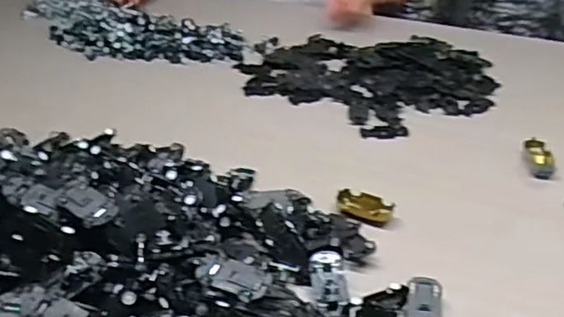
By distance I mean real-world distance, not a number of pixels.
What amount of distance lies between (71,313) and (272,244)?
19.2 centimetres

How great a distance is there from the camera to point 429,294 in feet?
1.777

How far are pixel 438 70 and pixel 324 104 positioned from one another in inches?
8.14

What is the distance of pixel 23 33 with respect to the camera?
1108 millimetres

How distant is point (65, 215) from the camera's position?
1.778ft

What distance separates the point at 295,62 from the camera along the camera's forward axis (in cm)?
98.7

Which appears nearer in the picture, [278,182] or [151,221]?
[151,221]

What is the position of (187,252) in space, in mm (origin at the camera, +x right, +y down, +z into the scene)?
(-81, 81, 530)

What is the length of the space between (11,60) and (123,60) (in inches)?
6.80

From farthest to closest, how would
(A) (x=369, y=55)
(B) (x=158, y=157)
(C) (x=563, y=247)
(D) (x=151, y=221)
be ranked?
(A) (x=369, y=55) → (B) (x=158, y=157) → (C) (x=563, y=247) → (D) (x=151, y=221)

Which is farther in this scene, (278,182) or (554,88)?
(554,88)

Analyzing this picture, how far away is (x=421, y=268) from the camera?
0.590 m

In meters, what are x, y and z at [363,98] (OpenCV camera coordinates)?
(0.117, -0.085, 0.880)

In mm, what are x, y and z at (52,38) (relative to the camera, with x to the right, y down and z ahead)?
(-394, -205, 1088)

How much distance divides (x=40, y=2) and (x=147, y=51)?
0.346m

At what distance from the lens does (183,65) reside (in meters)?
1.008

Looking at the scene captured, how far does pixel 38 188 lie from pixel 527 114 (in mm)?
632

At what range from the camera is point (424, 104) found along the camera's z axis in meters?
0.875

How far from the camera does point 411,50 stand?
1014mm

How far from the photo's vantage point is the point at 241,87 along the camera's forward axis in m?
0.938

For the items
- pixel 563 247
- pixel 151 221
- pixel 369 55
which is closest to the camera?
pixel 151 221

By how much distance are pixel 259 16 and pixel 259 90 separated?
0.318 m

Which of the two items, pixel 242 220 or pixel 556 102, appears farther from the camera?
pixel 556 102
